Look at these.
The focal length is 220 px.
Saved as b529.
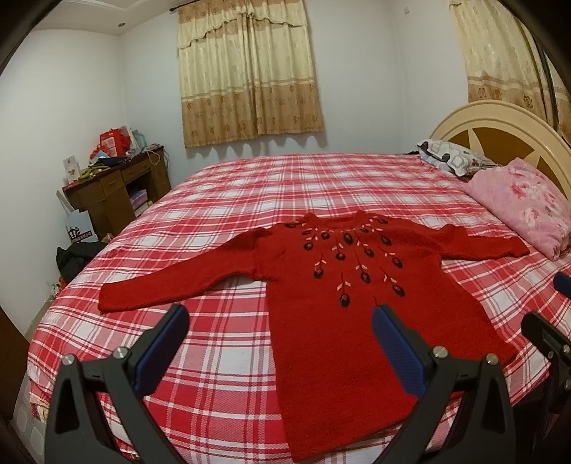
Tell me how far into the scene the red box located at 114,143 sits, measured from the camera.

1.577 m

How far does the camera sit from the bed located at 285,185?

0.826 m

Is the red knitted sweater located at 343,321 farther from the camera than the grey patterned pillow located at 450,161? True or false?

False

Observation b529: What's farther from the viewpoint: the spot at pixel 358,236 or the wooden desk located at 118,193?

The wooden desk located at 118,193

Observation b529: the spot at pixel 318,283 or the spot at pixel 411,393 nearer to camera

The spot at pixel 411,393

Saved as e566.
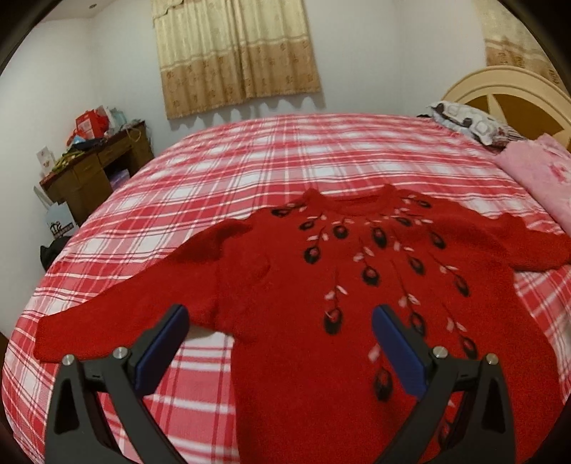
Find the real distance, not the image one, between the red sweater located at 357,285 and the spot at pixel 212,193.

0.337 m

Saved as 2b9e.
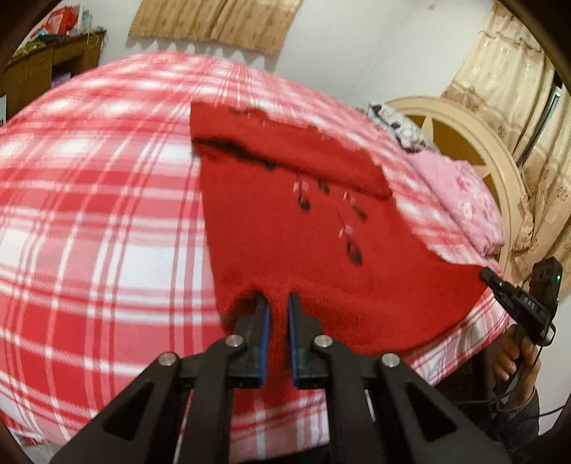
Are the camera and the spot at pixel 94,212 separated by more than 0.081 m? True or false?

True

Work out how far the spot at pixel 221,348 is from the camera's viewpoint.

0.072 m

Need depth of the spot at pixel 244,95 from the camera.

0.497 m

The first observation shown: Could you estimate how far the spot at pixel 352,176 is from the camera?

0.875 m

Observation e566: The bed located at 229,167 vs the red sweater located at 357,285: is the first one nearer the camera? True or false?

False

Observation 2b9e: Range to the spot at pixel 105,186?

0.166 m

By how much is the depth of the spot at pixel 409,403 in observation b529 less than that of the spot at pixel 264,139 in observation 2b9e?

0.133 m

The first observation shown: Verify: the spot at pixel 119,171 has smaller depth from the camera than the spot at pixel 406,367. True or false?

False

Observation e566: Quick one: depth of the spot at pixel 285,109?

1.719 m

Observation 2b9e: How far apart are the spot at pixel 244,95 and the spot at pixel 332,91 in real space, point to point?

1.892 m

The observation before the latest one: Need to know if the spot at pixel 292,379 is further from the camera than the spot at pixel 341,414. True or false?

True

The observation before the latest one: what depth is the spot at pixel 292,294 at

0.213 m

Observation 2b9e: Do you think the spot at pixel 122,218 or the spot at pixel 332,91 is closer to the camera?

The spot at pixel 122,218

